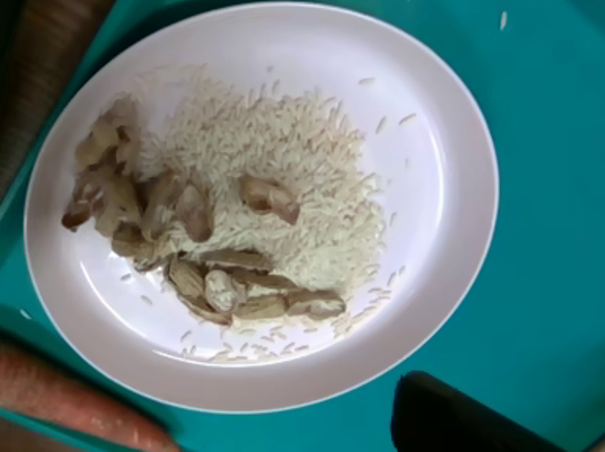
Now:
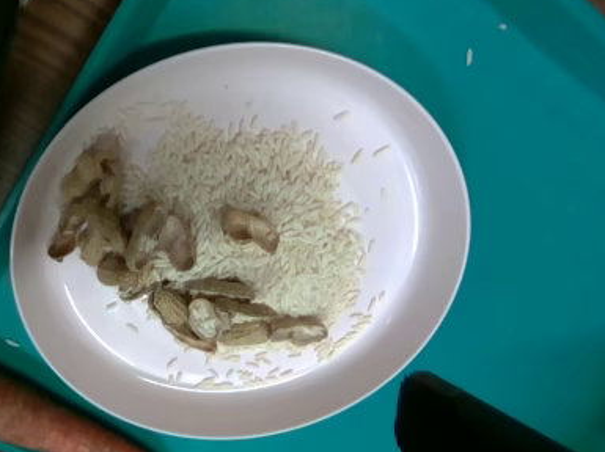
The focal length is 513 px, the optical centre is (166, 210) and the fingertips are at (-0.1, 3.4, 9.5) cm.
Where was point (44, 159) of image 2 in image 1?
[59, 125]
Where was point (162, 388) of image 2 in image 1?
[175, 361]
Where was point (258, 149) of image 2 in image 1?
[279, 117]
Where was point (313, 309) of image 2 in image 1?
[331, 283]
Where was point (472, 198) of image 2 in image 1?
[501, 168]
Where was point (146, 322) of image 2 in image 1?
[161, 294]
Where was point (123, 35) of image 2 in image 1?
out of view
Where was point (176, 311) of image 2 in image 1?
[192, 283]
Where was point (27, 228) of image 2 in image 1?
[41, 196]
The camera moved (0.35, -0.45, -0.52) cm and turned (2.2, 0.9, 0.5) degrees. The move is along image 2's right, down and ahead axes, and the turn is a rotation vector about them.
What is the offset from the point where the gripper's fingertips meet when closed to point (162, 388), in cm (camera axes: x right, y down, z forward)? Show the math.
Same point in image 1: (175, 361)
Lens distortion: small
Corrected for the turn = (175, 361) rotated by (-2.2, -0.9, -0.5) degrees = (168, 383)
Shift in x = 168 - 162 = 6 px, too small to triangulate
Estimated depth ~ 25.2 cm
Right of the camera = (x - centre x) * depth / focal length = (162 - 166) * 25.2 / 513 = -0.2 cm
Down from the camera = (y - centre y) * depth / focal length = (388 - 210) * 25.2 / 513 = 8.7 cm
Offset = (right, down, depth) - fingertips = (-0.2, 8.7, 25.2) - (-0.1, 3.4, 9.5) = (-0.1, 5.3, 15.7) cm
If I closed now, would that point be between the fingertips? no
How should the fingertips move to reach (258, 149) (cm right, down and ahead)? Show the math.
Same point in image 1: (279, 117)
Lens distortion: small, but the parallax is too slight for a reliable depth
Estimated depth ~ 19.9 cm
Right of the camera = (x - centre x) * depth / focal length = (258 - 166) * 19.9 / 513 = 3.6 cm
Down from the camera = (y - centre y) * depth / focal length = (149 - 210) * 19.9 / 513 = -2.4 cm
Offset = (right, down, depth) - fingertips = (3.6, -2.4, 19.9) - (-0.1, 3.4, 9.5) = (3.7, -5.8, 10.4) cm
If I closed now, would that point be between the fingertips? no
